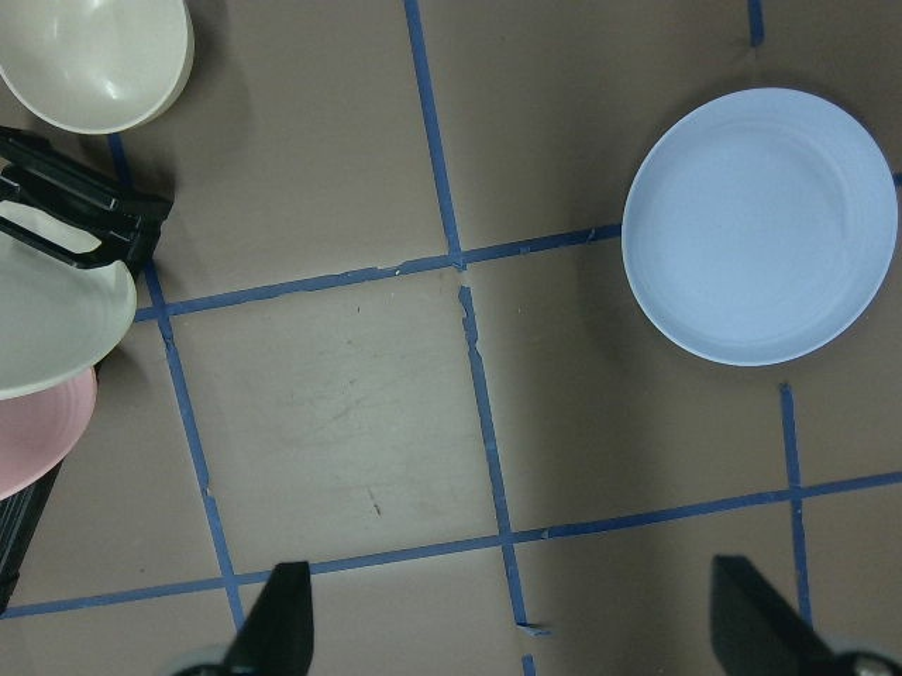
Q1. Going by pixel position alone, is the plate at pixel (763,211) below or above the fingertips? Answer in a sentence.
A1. The plate at pixel (763,211) appears above the fingertips in the photo.

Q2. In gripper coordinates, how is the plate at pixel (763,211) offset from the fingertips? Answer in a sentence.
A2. I can touch the plate at pixel (763,211) with my fingertips by moving 21.9 centimeters right, 11.9 centimeters up and 34.3 centimeters forward.

